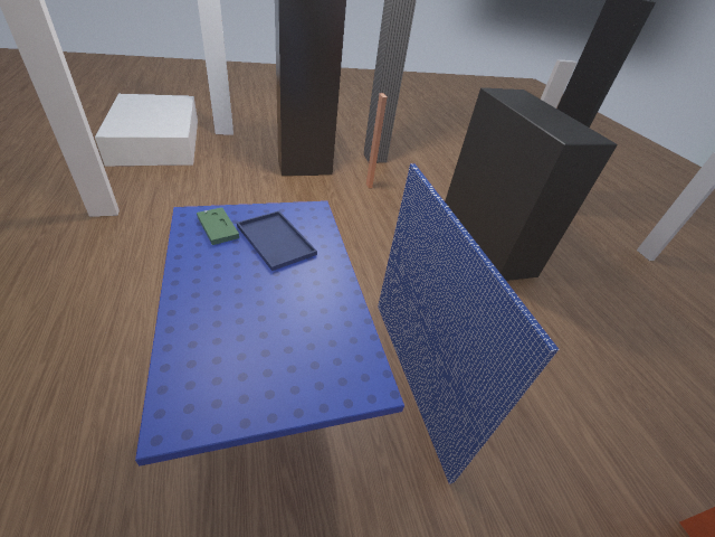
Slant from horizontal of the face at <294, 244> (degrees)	0
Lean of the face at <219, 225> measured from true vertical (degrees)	85
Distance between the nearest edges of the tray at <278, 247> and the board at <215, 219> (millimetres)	13
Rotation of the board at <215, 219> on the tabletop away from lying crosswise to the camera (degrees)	57
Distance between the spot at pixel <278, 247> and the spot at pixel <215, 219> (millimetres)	230
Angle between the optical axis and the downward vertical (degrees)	49
